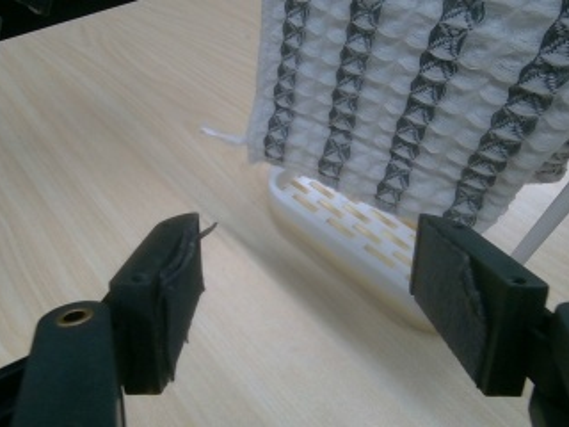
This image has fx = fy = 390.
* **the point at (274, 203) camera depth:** 27 centimetres
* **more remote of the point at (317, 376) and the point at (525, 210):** the point at (525, 210)
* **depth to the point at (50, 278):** 24 centimetres
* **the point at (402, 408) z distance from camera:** 20 centimetres
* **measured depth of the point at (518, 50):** 13 centimetres
